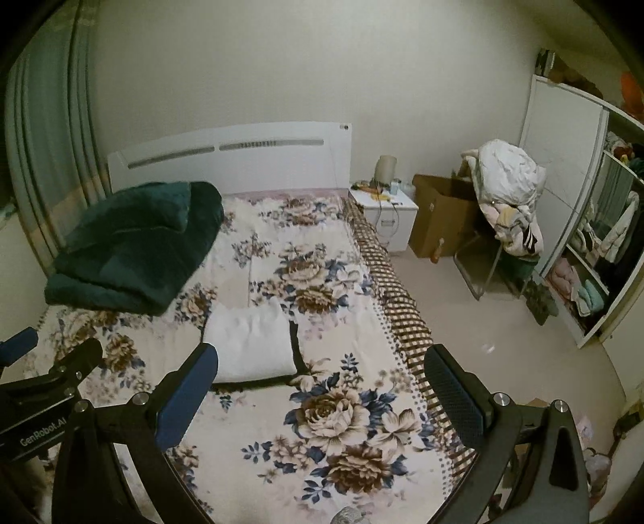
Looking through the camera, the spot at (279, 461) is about forty-five centimetres away.
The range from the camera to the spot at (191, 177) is one hundred forty-two centimetres.
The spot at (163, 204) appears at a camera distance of ninety-three centimetres.
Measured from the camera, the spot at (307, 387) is sixty-two centimetres away.
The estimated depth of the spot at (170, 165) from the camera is one hundred thirty-four centimetres.
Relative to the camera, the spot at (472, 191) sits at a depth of one hundred seventy-nine centimetres.
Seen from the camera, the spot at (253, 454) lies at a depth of forty-six centimetres.
